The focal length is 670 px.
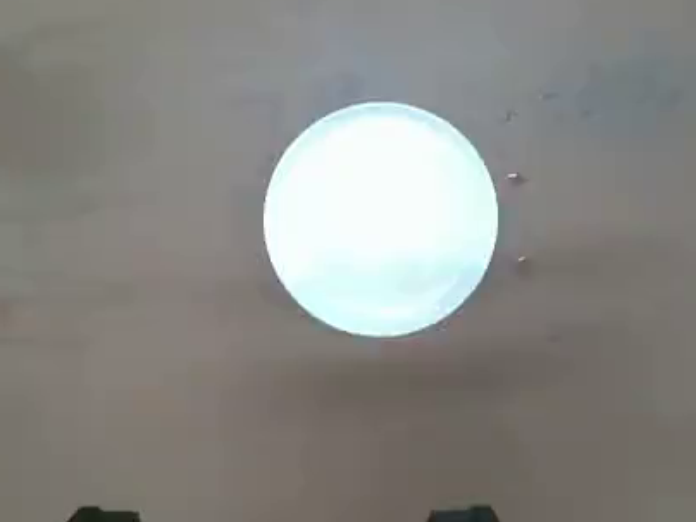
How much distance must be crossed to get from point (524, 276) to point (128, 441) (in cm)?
37.9

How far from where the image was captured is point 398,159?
1.735ft

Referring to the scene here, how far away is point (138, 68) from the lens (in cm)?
54.2

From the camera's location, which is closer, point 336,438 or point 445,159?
point 445,159

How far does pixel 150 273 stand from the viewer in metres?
0.567

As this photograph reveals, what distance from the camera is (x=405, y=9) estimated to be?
0.524m

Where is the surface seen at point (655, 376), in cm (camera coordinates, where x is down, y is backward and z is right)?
(9.7, -55.6, 25.7)

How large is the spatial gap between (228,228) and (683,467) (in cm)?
44.0

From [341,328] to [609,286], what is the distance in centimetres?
22.0

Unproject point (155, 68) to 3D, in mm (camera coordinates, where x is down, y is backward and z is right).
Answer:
(-154, -541, -154)

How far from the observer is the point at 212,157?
54.9 centimetres

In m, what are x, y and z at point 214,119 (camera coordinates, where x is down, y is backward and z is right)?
(-0.113, -0.544, -0.108)

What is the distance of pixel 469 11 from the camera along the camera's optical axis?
1.710ft

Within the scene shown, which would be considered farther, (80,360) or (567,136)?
(80,360)

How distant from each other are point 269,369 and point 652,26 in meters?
0.404

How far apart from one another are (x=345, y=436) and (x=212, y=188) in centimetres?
24.2

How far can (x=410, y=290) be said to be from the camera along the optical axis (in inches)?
21.50

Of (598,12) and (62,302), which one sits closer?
(598,12)

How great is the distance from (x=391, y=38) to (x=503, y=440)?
0.345 meters

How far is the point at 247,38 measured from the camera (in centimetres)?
53.3

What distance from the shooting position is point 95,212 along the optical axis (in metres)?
0.562
